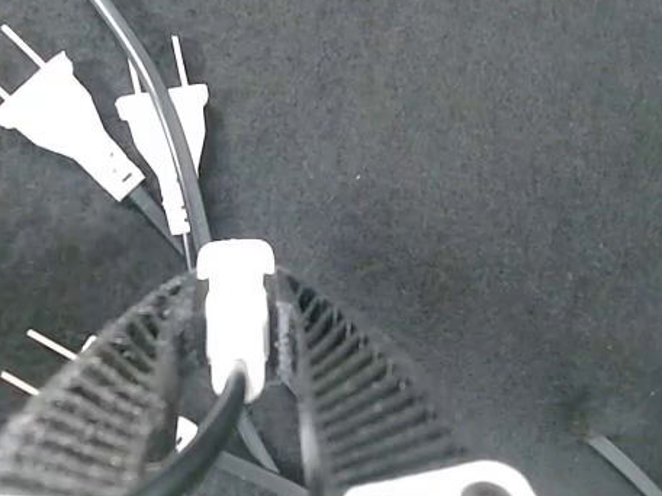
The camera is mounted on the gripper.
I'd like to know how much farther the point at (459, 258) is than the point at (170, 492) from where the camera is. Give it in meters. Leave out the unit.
0.113
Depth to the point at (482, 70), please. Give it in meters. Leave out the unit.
0.195
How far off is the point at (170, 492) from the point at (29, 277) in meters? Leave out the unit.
0.110
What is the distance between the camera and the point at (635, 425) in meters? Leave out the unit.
0.207
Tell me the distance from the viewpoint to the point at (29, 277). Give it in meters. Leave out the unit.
0.172
